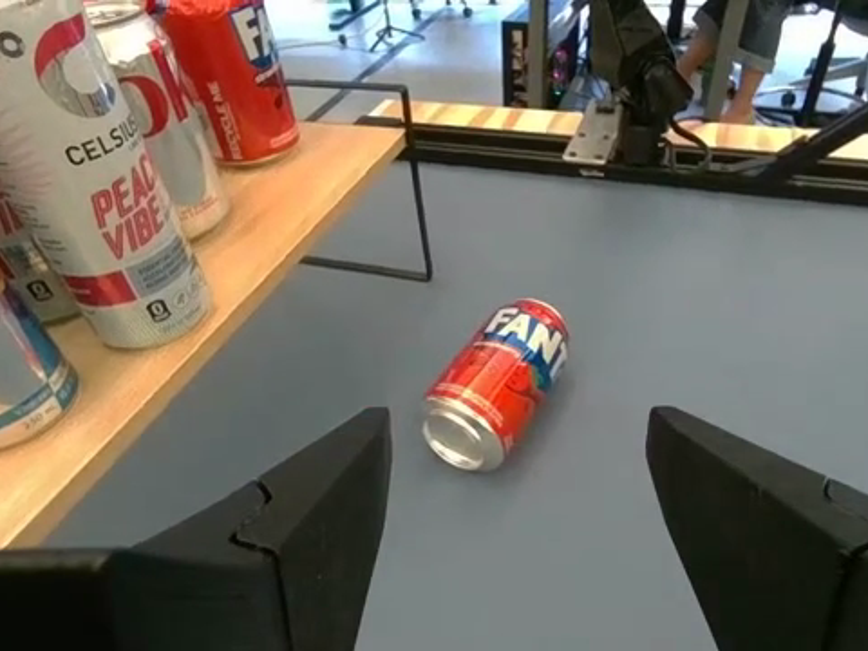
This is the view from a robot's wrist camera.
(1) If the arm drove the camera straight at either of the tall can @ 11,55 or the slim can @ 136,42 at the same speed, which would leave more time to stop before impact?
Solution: The slim can
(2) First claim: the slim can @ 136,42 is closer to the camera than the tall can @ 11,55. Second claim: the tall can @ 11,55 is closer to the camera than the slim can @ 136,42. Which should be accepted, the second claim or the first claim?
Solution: The second claim
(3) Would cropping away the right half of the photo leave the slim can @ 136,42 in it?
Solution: Yes
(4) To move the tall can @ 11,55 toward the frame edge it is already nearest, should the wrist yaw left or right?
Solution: Right
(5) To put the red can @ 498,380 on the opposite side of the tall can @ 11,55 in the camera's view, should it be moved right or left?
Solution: Left
